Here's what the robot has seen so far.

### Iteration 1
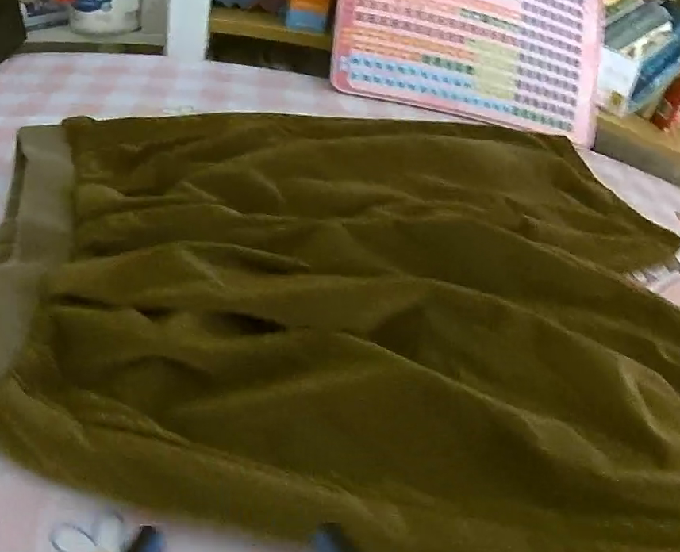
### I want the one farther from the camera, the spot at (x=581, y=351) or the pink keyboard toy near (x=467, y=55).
The pink keyboard toy near (x=467, y=55)

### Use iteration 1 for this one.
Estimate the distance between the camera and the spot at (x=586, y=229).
45.3 centimetres

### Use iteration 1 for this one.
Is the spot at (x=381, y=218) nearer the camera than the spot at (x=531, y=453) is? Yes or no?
No


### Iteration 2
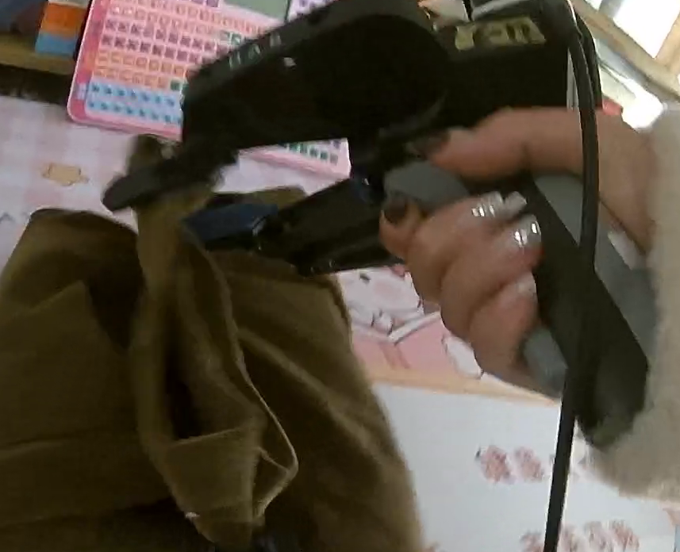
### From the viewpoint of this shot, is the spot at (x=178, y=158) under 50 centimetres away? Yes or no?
Yes

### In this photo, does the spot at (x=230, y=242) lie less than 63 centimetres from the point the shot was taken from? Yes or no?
Yes

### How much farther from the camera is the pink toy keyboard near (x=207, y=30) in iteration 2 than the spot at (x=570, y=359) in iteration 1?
24.9 centimetres


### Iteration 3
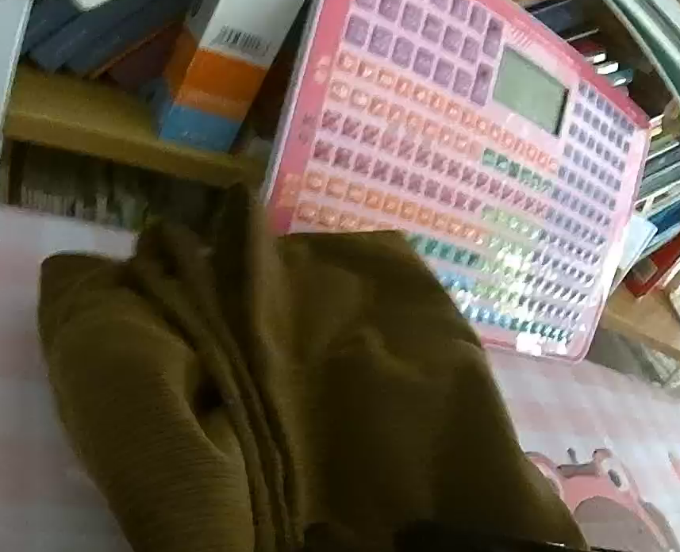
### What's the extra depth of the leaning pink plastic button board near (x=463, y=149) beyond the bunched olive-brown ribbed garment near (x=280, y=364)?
16.0 centimetres

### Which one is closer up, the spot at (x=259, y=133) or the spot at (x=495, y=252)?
The spot at (x=259, y=133)

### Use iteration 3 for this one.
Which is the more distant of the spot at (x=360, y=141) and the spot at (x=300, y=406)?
The spot at (x=360, y=141)

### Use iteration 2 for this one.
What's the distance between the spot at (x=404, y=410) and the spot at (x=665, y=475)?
24.2 centimetres

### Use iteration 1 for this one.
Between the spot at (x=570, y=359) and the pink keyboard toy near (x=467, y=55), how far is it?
41.3 centimetres

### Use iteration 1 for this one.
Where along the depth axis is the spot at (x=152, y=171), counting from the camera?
35.2 centimetres

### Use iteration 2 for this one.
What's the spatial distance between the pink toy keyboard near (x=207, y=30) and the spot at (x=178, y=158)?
38.8 centimetres

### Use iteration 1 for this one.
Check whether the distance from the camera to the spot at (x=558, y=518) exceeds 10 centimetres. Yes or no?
Yes

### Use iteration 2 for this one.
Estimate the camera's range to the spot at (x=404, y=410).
35.8 centimetres

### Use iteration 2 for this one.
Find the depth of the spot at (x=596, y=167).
15.0 centimetres

